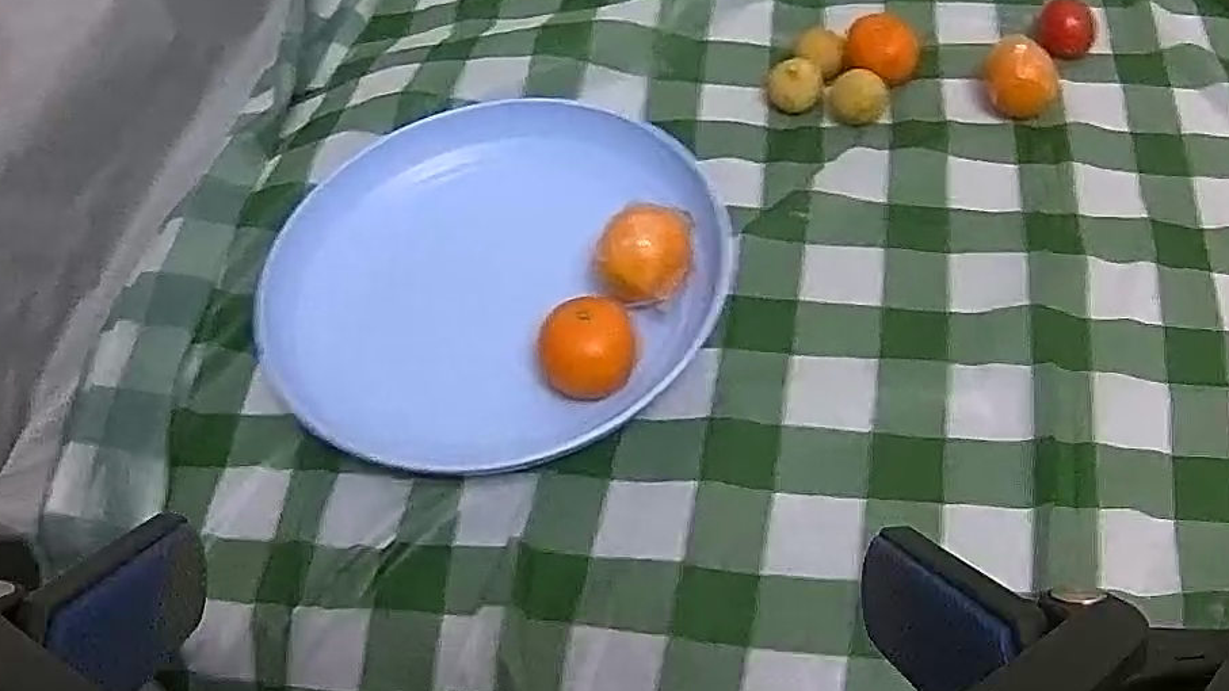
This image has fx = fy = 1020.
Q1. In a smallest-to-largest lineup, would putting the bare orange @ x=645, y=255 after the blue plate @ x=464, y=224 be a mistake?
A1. Yes

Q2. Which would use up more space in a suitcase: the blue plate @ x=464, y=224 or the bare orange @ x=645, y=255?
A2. The blue plate

